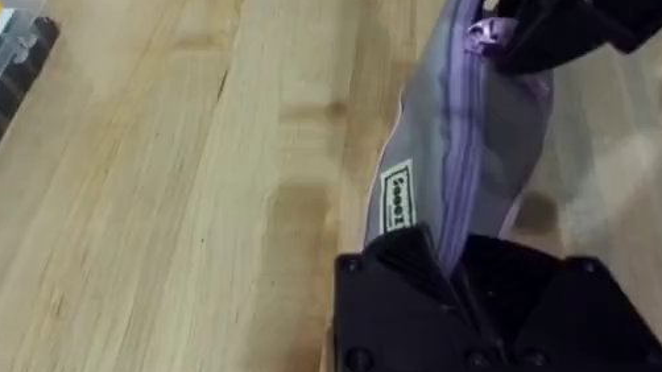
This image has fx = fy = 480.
viewer distance to the surface at <644, 118>: 31.8 cm
viewer distance to the surface at <458, 207>: 18.7 cm
viewer distance to the surface at <94, 96>: 34.0 cm
viewer distance to the surface at <17, 355>: 25.4 cm
viewer distance to the surface at <543, 87>: 21.9 cm
viewer distance to the surface at <54, 364>: 25.1 cm
range the surface at <17, 355> to the surface at <644, 118>: 40.2 cm
the surface at <214, 337> camera range: 25.6 cm
